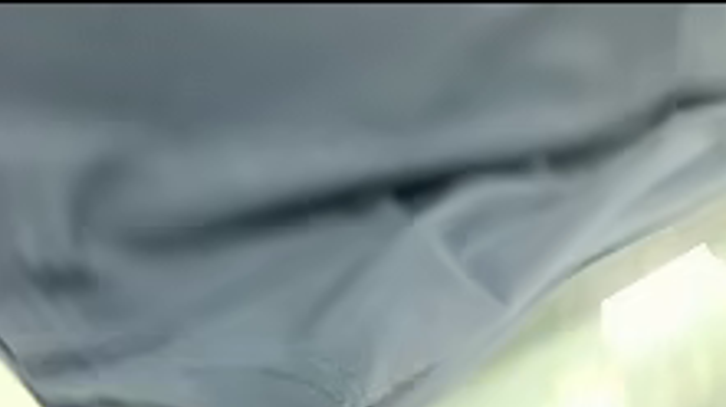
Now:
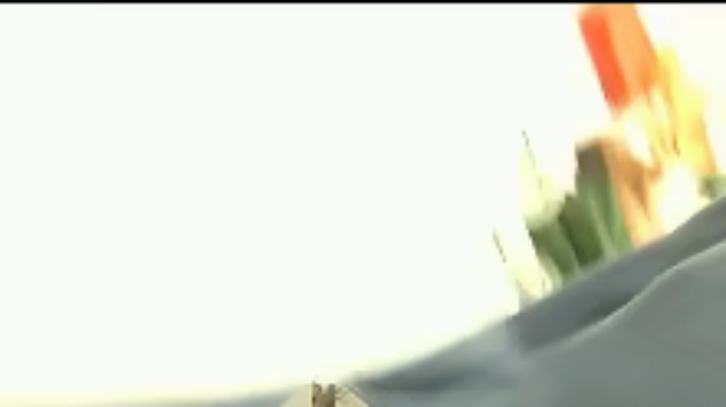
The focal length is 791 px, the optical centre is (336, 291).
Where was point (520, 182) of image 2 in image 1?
out of view
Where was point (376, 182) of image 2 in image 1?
out of view
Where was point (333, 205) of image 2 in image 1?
out of view
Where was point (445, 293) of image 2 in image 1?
out of view
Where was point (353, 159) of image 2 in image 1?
out of view
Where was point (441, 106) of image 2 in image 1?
out of view
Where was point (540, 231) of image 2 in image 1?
out of view
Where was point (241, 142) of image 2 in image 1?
out of view
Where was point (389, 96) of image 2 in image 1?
out of view
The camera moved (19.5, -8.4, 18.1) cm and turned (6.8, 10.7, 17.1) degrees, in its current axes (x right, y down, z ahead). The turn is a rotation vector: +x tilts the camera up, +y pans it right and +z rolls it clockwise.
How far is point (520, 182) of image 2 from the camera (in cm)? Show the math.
In image 1: out of view, so can't triangulate
Depth by eye ≈ 79.1 cm
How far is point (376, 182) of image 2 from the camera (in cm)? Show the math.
In image 1: out of view, so can't triangulate
Depth by eye ≈ 58.6 cm
